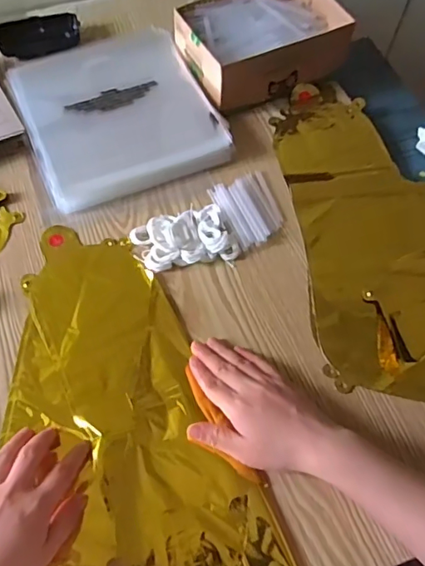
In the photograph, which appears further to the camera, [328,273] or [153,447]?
[328,273]

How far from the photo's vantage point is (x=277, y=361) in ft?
1.615

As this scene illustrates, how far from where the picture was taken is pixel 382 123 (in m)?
0.682

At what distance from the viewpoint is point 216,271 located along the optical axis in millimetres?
539

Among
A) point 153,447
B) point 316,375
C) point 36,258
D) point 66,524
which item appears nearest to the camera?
point 66,524

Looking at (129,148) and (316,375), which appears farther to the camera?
(129,148)

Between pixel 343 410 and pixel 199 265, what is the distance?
20.6cm

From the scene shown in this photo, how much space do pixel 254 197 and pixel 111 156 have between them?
17.2cm

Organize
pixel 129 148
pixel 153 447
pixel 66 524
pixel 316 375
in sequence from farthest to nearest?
pixel 129 148, pixel 316 375, pixel 153 447, pixel 66 524

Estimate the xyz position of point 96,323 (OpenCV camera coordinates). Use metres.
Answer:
(-0.118, 0.043, 0.501)

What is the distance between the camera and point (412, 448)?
0.455 m

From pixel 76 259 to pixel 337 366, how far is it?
290 millimetres

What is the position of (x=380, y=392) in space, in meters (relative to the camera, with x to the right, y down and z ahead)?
(0.158, 0.106, 0.481)

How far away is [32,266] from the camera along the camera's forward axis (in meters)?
0.532

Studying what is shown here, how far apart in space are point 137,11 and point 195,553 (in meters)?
0.721

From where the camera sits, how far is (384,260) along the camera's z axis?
54.6 cm

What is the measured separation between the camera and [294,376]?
48.5 centimetres

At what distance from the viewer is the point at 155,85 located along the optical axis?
640 millimetres

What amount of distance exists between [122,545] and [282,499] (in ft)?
0.459

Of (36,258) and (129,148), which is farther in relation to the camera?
(129,148)

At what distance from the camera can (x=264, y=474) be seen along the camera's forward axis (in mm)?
434

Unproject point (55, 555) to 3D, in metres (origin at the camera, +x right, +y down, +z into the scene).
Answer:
(-0.124, 0.216, 0.376)

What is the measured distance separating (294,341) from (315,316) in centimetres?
3.6
